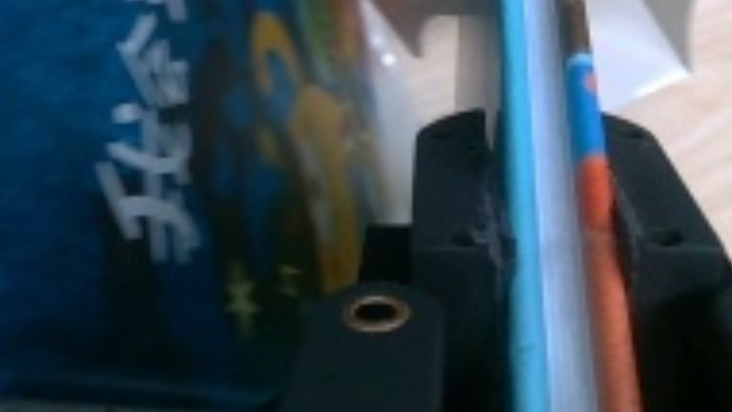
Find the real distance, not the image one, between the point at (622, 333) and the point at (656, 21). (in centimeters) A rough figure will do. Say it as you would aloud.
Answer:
forty centimetres
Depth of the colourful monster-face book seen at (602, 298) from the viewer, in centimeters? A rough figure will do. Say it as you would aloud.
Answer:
eight centimetres
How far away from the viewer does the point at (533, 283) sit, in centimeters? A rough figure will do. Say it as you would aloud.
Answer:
eight centimetres
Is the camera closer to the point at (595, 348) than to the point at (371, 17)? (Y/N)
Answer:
Y
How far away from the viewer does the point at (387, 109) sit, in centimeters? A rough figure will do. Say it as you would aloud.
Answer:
forty-one centimetres
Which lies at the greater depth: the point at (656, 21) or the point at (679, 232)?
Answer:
the point at (656, 21)
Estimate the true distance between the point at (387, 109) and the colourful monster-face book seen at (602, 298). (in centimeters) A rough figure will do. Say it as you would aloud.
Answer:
thirty-four centimetres
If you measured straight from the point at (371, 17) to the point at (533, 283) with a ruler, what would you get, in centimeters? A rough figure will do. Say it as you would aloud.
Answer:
thirty-seven centimetres
